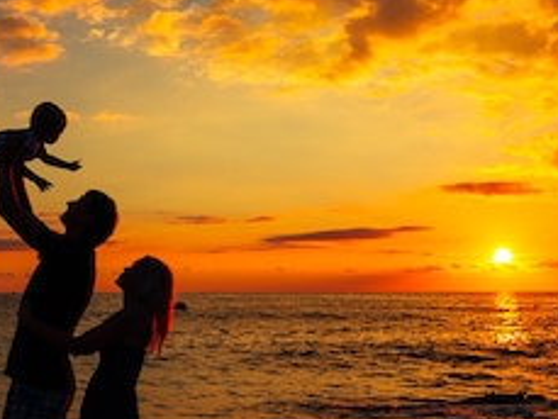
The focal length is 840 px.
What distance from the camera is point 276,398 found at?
1393 inches

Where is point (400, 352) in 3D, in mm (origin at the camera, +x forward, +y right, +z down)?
(68244, 8867, 11017)

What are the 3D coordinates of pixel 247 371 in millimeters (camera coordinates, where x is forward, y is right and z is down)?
(47580, -1976, 9078)

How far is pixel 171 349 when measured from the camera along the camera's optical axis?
64665mm

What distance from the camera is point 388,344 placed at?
77.4m

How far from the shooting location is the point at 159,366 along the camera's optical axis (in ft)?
158

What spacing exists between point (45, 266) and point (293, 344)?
229ft

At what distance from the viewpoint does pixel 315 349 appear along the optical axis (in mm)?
68374

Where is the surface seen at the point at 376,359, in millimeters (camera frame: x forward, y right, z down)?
(59854, 6193, 10218)

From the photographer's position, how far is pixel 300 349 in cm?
6807

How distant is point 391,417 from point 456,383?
14235mm

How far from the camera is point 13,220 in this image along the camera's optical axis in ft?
17.9

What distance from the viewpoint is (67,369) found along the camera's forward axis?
5.70 metres

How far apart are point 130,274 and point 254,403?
93.7 ft

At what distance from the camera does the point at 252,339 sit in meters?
80.5
